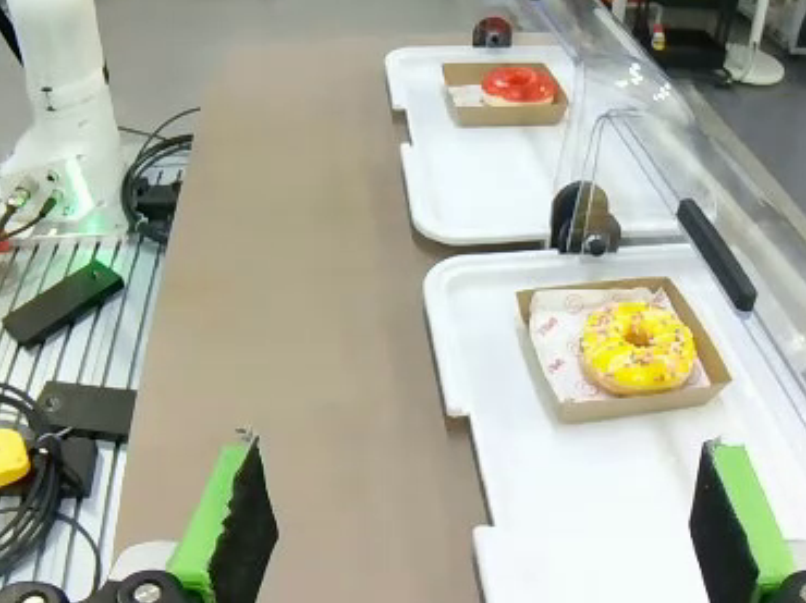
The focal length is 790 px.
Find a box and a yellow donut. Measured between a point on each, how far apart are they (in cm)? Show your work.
Box: pixel (606, 408), depth ≈ 57.4 cm
Yellow donut: pixel (634, 345), depth ≈ 61.6 cm
Gap in the image plane ≈ 5.2 cm
Depth gap = 61.6 - 57.4 = 4.2 cm
Distance = √(gap in the image plane² + depth gap²) = √(5.2² + 4.2²) = 6.7 cm
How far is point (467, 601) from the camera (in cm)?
46.3
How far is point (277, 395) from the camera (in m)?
0.60
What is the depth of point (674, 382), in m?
0.58
